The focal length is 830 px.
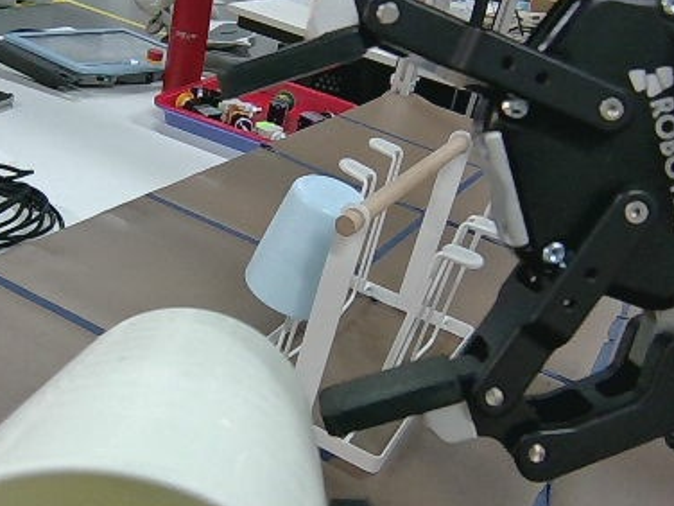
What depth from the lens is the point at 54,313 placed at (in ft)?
2.133

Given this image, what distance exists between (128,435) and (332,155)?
1.020m

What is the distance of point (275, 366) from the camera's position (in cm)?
18.4

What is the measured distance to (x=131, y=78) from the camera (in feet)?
4.542

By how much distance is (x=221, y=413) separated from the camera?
13.9 cm

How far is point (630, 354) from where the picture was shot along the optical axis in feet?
0.726

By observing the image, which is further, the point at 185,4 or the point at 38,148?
the point at 185,4

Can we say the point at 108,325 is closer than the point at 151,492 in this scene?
No

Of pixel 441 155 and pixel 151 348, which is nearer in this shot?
pixel 151 348

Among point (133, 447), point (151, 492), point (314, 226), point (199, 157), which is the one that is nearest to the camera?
point (133, 447)

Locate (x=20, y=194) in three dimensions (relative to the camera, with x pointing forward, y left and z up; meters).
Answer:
(0.946, 0.370, 0.068)

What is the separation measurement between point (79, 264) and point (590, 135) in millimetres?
596

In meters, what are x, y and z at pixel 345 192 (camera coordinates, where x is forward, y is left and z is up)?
(0.577, -0.005, 0.042)

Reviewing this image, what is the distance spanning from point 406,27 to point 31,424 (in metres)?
0.122

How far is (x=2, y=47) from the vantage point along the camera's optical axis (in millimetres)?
1338

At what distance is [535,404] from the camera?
223 mm

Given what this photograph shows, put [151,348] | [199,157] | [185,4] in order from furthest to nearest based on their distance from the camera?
1. [185,4]
2. [199,157]
3. [151,348]

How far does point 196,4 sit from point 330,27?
1.203 metres

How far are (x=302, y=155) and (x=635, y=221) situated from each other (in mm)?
914

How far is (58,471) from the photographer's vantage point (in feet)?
0.372

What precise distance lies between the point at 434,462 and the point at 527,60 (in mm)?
456

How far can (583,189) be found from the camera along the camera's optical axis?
206mm

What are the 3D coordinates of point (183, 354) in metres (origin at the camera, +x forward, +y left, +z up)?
(0.163, 0.030, -0.020)
